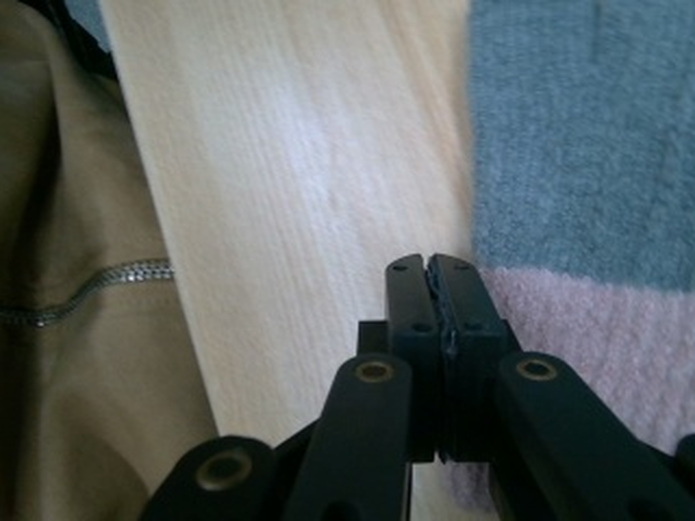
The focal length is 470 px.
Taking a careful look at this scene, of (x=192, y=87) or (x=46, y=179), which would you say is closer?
(x=192, y=87)

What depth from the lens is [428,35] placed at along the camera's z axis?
12.1 centimetres

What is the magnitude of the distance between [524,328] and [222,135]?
0.099m

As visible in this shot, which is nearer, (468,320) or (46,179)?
(468,320)

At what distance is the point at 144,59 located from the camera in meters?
0.151

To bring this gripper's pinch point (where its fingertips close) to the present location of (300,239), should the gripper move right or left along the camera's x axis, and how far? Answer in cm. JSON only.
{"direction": "left", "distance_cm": 3.1}

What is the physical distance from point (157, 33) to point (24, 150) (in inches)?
3.01

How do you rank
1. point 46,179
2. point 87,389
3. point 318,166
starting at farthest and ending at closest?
point 46,179 → point 87,389 → point 318,166

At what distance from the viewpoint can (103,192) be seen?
0.171 metres

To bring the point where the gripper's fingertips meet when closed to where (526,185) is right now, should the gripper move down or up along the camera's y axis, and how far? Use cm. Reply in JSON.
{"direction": "up", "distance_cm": 2.4}

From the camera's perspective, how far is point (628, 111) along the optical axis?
104mm

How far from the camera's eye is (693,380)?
96 mm

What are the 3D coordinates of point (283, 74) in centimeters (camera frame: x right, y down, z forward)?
(-1.8, -5.2, 13.4)

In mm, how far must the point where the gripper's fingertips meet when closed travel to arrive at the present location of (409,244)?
14

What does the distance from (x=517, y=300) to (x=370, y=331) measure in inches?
1.74

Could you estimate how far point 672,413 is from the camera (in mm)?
97

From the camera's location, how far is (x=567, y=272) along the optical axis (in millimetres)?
106

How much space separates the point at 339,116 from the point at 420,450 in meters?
0.088

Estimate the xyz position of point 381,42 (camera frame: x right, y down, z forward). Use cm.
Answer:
(0.9, -5.8, 12.5)

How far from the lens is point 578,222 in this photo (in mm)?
106

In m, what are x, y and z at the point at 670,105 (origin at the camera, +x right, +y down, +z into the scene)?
(0.073, -0.035, 0.100)

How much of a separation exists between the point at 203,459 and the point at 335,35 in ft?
0.372

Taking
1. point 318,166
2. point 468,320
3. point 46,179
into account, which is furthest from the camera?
point 46,179

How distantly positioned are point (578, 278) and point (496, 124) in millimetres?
42

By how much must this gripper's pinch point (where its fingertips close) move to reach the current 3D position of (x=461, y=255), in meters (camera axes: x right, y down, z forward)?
(0.010, -0.008, 0.003)

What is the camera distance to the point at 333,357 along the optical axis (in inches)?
4.88
